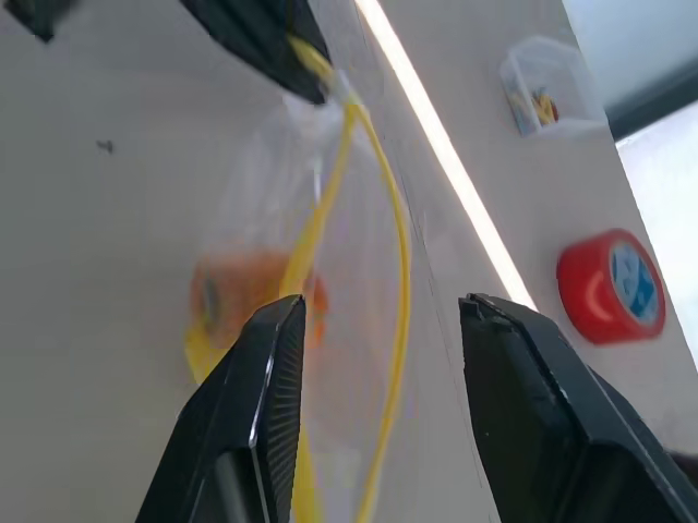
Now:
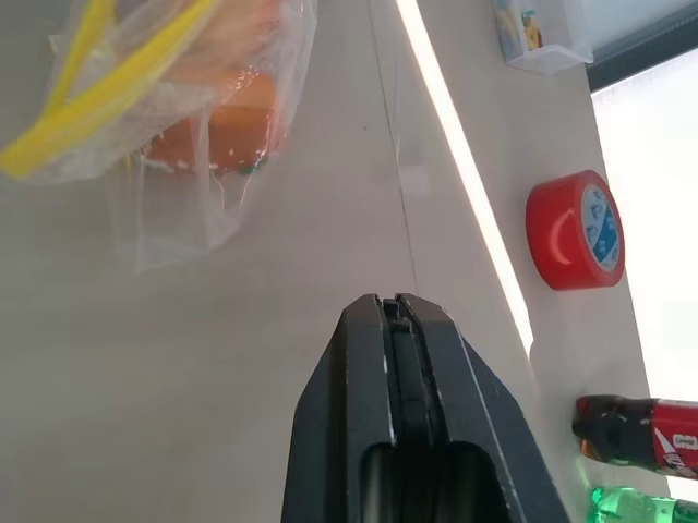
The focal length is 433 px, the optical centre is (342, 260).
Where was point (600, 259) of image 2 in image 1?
[638, 314]
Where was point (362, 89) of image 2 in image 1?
[389, 190]
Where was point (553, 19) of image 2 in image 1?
[564, 89]
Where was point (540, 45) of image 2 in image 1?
[555, 115]
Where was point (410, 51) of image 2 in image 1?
[429, 147]
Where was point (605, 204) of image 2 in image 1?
[637, 257]
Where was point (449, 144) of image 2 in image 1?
[474, 223]
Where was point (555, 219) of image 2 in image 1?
[586, 279]
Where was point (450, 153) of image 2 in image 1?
[475, 230]
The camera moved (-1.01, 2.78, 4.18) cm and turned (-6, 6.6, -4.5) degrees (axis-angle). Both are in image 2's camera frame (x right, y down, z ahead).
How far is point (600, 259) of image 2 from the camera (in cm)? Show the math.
In image 1: (638, 314)
Lens distortion: small
Corrected for the turn = (638, 314) rotated by (6, -6.6, 4.5) degrees = (565, 286)
Parallax in x = 565 − 600 = -35 px
Pixels from centre = 565 − 342 = 223 px
Depth = (focal length × move right − pixels from centre × move ahead) ÷ parallax = (433 × (-1.01) − 223 × 4.18) ÷ (-35) = (-437.33 − 932.14) ÷ (-35) = -1369.47 ÷ (-35) = 39.1 cm
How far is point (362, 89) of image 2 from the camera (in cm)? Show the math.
In image 1: (389, 190)
Lens distortion: small
Corrected for the turn = (389, 190) rotated by (6, -6.6, 4.5) degrees = (347, 145)
Parallax in y = 145 − 89 = 56 px
Pixels from centre = 145 − 260 = -115 px
Depth = (focal length × move down − pixels from centre × move ahead) ÷ parallax = (433 × 2.78 − (-115) × 4.18) ÷ 56 = (1203.74 − (-480.7)) ÷ 56 = 1684.44 ÷ 56 = 30.1 cm
